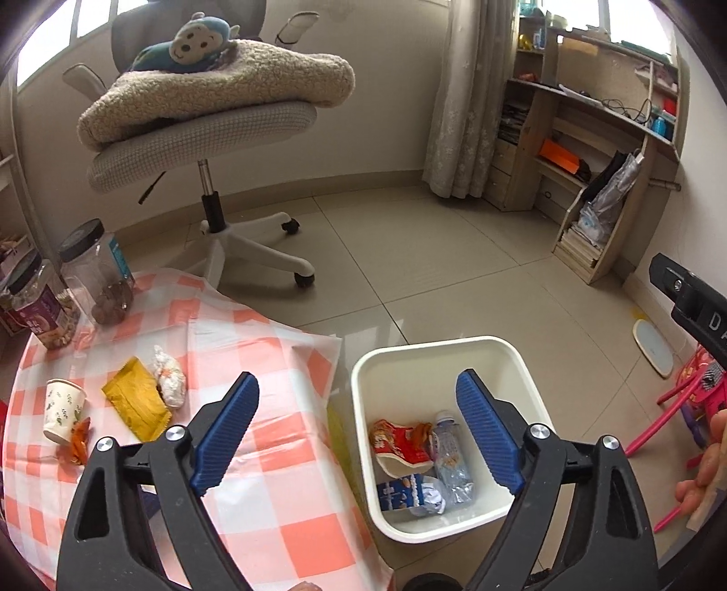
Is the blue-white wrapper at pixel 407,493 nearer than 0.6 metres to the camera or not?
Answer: Yes
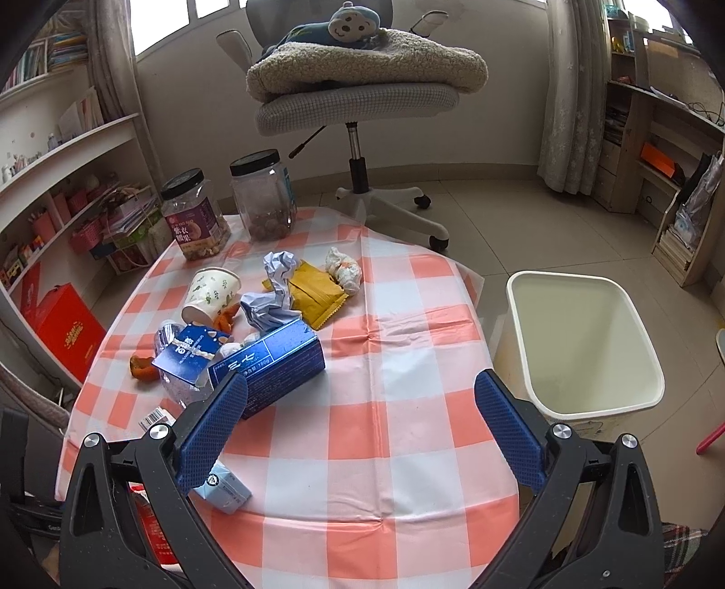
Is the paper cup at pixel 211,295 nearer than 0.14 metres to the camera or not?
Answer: No
